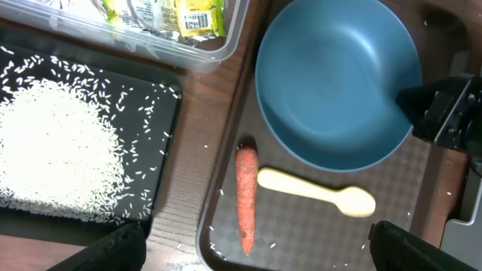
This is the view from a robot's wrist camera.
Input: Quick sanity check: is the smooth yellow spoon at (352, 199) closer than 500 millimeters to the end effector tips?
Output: Yep.
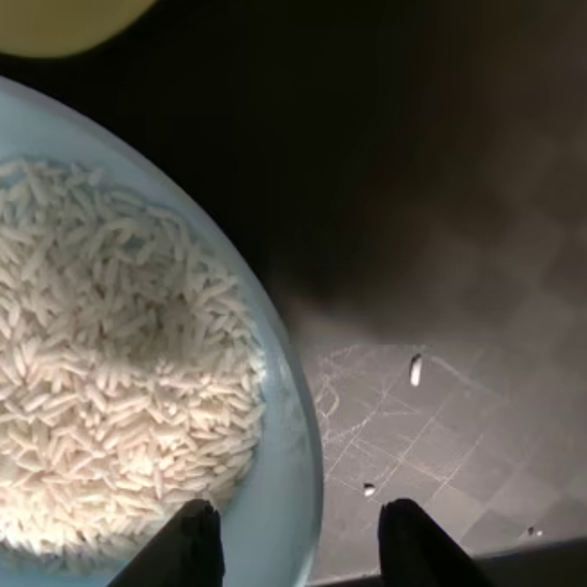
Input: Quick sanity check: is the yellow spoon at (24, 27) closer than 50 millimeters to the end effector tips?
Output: Nope.
